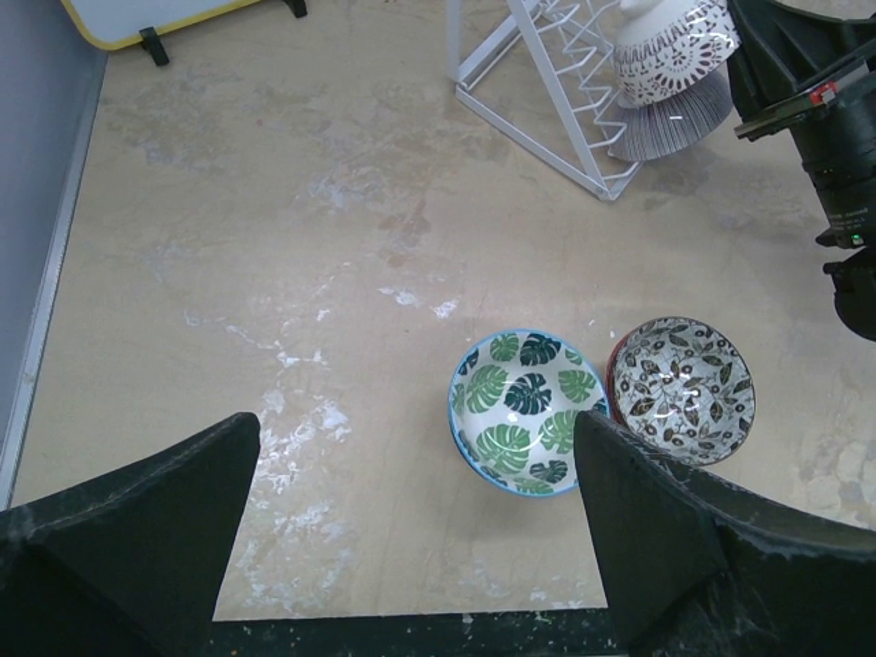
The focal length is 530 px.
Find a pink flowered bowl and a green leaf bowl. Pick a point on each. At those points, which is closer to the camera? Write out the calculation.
Pink flowered bowl: at (674, 41), depth ≈ 37.7 cm
Green leaf bowl: at (522, 383), depth ≈ 43.7 cm
Comparison: 37.7 < 43.7
Answer: pink flowered bowl
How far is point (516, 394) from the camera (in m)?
0.436
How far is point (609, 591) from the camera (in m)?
0.117
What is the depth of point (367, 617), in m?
0.404
